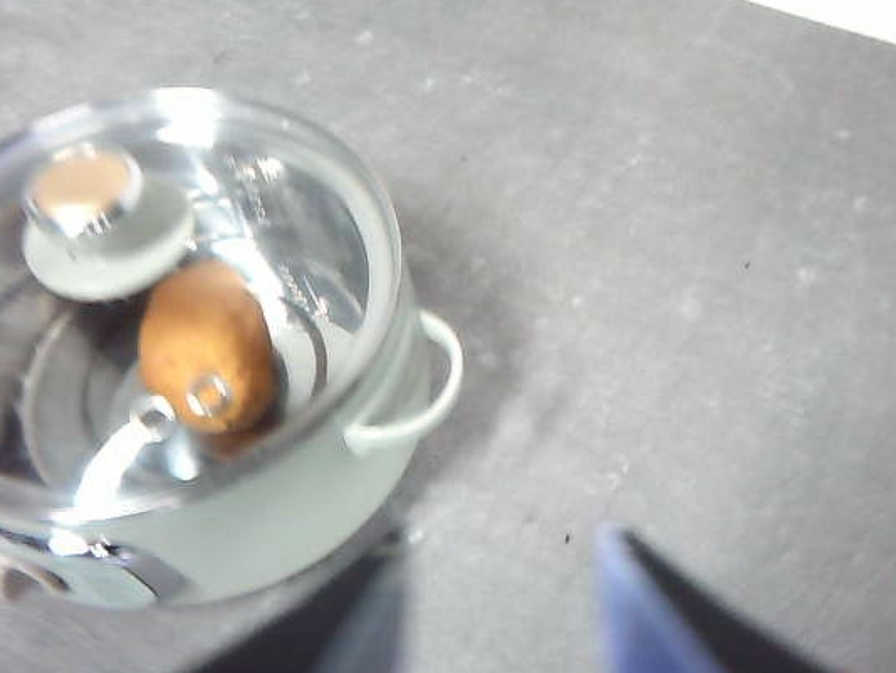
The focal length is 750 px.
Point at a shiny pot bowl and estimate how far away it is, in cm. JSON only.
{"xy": [98, 497], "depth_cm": 29.7}
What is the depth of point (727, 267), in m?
0.524
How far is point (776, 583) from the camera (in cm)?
41.7
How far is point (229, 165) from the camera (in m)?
0.408
